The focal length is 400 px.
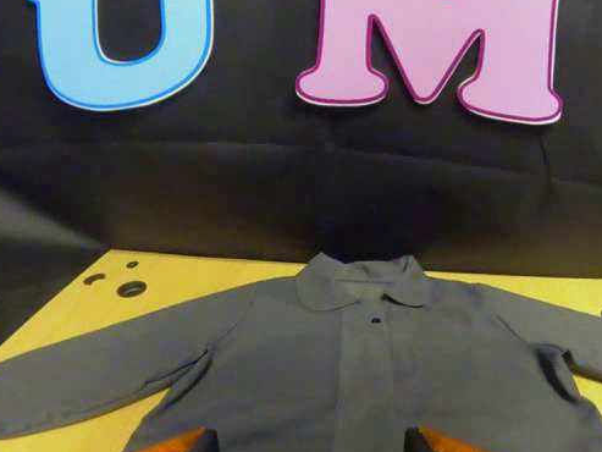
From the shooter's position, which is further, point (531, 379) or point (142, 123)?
point (142, 123)

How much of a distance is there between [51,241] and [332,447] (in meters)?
0.75

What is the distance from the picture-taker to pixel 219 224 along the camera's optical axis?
2.205 feet

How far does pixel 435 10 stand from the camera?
387 millimetres

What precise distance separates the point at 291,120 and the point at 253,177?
12.4 cm

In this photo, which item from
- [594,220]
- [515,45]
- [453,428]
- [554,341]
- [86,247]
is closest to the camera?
[453,428]

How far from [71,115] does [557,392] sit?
2.762 feet

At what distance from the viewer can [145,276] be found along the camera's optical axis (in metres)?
0.70

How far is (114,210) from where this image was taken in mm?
686

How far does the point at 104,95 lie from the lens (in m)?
0.51

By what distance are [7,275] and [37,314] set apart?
226mm

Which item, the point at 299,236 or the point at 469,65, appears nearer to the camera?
the point at 469,65

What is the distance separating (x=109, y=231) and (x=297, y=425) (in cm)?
58.6

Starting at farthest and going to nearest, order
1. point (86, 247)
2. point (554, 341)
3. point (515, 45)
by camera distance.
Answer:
point (86, 247), point (554, 341), point (515, 45)

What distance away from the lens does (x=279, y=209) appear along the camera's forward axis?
625mm

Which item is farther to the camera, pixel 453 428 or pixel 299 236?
pixel 299 236

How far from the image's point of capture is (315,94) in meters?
0.48

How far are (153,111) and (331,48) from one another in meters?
0.27

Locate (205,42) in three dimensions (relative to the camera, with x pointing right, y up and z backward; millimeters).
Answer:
(-126, 279, -456)

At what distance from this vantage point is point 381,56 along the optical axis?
0.44 m

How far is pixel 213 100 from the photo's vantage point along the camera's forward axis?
20.07 inches

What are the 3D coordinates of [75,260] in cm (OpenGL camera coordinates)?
(-51.4, -7.8, -78.1)

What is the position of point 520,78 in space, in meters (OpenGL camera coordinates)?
(0.278, 0.224, -0.415)
